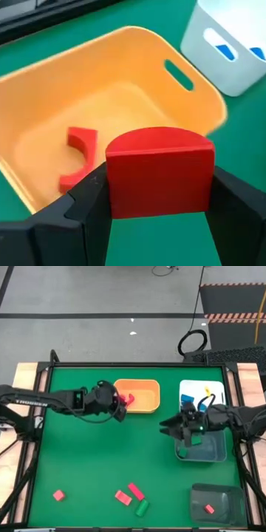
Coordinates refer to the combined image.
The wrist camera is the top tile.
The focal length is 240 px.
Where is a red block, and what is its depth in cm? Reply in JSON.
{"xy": [159, 174], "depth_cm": 8.5}
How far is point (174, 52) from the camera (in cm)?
25.7
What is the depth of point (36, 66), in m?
0.207
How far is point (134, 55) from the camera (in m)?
0.283
